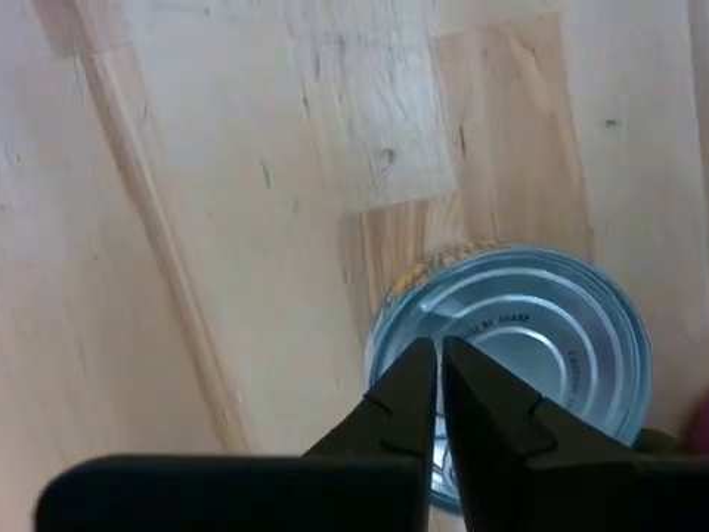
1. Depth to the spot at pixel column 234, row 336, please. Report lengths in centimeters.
16.4
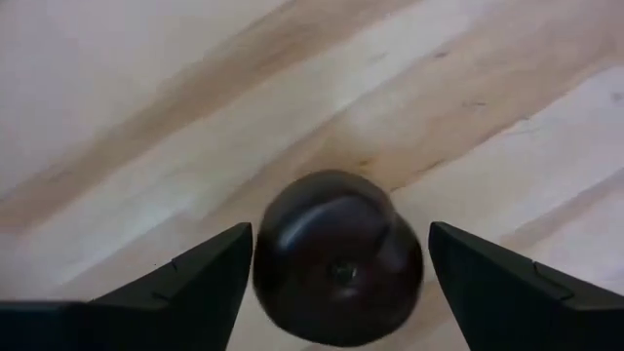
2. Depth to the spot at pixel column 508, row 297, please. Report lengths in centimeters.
7.0
